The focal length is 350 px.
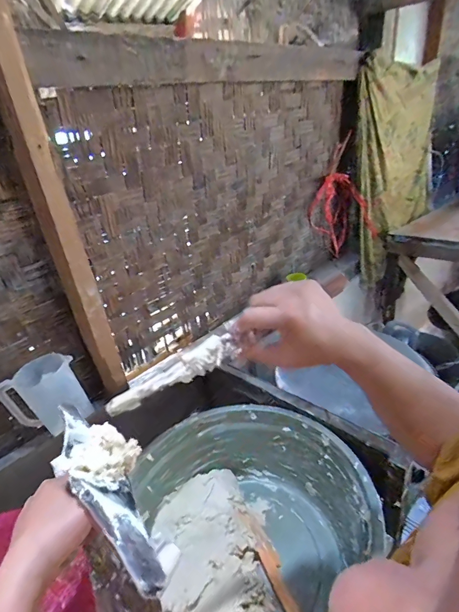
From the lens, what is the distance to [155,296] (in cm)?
100.4

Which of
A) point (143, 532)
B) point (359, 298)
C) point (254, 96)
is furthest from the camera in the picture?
point (359, 298)

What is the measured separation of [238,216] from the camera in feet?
3.73

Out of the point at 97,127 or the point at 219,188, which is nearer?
the point at 97,127

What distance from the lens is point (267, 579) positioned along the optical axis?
0.58m

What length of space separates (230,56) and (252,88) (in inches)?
5.39

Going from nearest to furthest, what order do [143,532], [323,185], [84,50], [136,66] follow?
1. [143,532]
2. [84,50]
3. [136,66]
4. [323,185]

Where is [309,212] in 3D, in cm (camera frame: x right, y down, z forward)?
(31.6, -37.0, 139.0)

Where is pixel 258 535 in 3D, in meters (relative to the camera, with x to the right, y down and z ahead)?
(0.052, 0.420, 0.644)

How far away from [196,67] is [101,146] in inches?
11.72

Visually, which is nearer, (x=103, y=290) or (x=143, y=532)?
(x=143, y=532)

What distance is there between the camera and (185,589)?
21.89 inches

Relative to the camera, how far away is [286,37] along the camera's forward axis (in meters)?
1.20

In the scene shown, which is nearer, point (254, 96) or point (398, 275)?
point (254, 96)

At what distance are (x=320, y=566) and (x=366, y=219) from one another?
1299 millimetres

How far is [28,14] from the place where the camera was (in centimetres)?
61.2

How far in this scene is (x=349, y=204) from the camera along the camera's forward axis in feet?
4.77

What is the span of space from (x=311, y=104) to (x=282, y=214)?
0.39 meters

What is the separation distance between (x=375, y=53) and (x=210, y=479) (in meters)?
1.58

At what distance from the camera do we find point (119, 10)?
1.84 meters

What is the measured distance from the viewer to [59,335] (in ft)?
2.66

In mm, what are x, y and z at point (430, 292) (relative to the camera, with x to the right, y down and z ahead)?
(825, -57, 1442)

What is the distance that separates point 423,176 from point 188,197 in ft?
4.41
